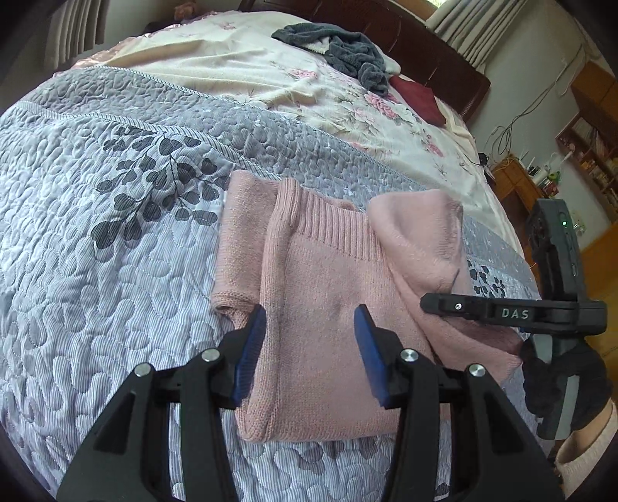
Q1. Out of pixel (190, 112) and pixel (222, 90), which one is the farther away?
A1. pixel (222, 90)

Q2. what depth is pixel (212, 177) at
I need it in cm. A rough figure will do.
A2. 25 cm

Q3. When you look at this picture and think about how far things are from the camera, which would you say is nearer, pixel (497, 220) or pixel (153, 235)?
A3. pixel (153, 235)

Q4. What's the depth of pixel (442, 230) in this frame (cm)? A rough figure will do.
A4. 25 cm

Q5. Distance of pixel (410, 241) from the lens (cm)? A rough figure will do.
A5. 25 cm

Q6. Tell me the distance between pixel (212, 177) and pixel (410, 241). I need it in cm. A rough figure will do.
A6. 24 cm

